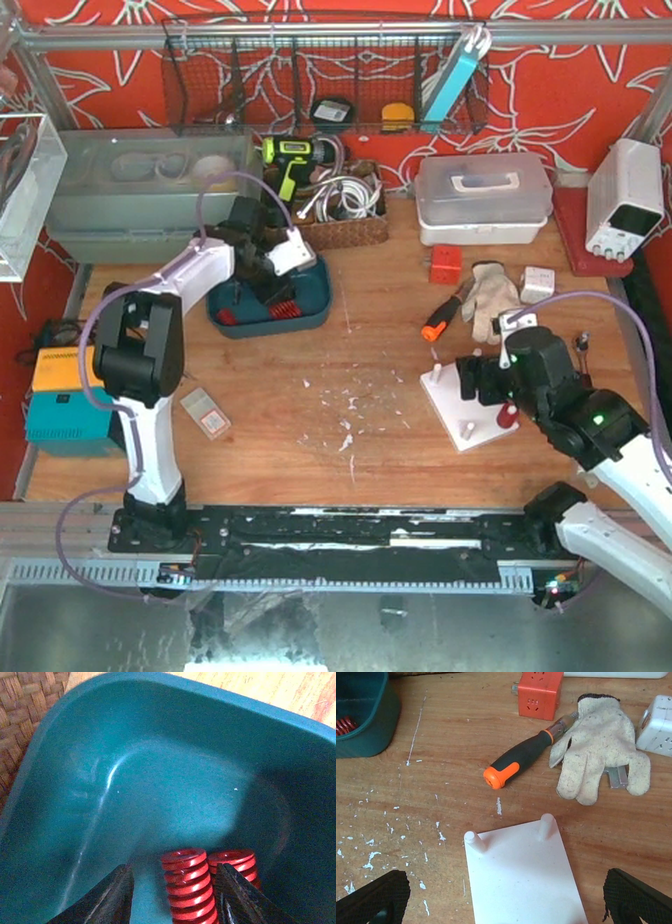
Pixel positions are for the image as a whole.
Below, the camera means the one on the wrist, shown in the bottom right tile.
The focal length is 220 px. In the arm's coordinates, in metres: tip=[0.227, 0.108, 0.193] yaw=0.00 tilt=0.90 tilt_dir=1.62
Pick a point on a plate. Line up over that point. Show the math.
Plate: at (522, 884)
Going straight down, the gripper lands at: (518, 894)
Offset right in the picture ≈ 0.006 m
Offset up in the picture ≈ 0.011 m
Picture right, in the arm's axes = (cos(yaw), sin(yaw)) = (cos(0.00), sin(0.00)) = (1.000, 0.000)
Picture up, in the arm's axes = (-sin(yaw), cos(yaw)) = (0.000, 1.000)
Move = offset right · picture right + offset up · picture up = 0.006 · (1.000, 0.000) + 0.011 · (0.000, 1.000) = (0.006, 0.011) m
Target = tip + move = (0.227, 0.108) + (0.006, 0.011) = (0.233, 0.119) m
Length of the move = √(0.006² + 0.011²) = 0.013 m
Lined up already (within 0.02 m)? 0.013 < 0.02, so yes
